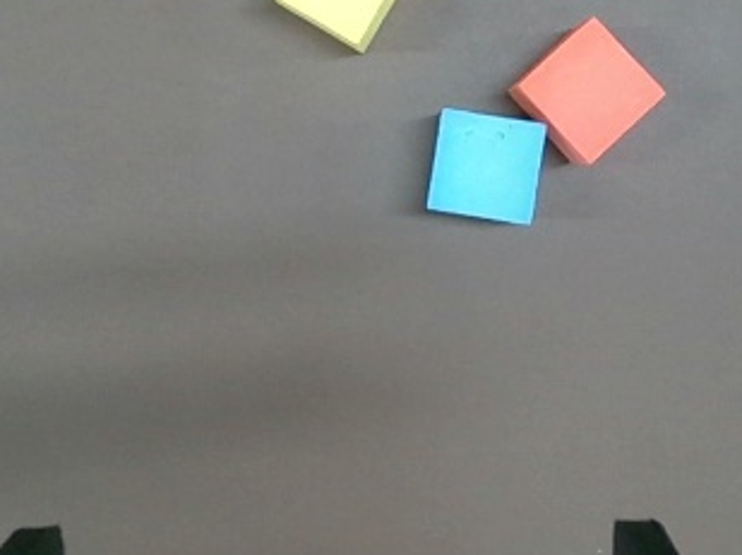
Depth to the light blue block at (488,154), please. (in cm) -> about 53 cm
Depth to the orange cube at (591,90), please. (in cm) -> about 53 cm
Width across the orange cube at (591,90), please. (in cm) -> about 6 cm
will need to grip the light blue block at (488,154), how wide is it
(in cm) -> about 6 cm
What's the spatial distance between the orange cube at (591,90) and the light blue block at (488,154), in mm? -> about 69 mm
